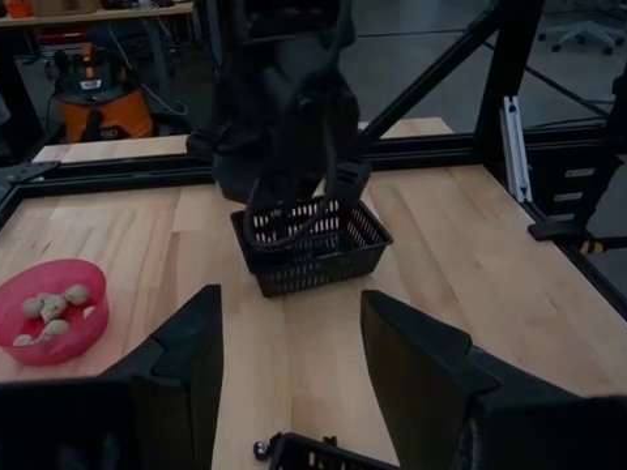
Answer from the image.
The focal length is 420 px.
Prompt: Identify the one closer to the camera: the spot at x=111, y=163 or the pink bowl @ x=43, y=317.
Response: the pink bowl @ x=43, y=317

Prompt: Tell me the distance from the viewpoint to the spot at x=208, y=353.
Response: 7.4 cm

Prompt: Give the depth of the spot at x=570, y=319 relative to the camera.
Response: 44.1 cm

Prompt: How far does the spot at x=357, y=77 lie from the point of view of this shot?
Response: 337.6 cm

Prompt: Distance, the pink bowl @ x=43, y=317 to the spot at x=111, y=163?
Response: 32.3 cm

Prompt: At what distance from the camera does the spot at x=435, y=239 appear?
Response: 54.0 cm

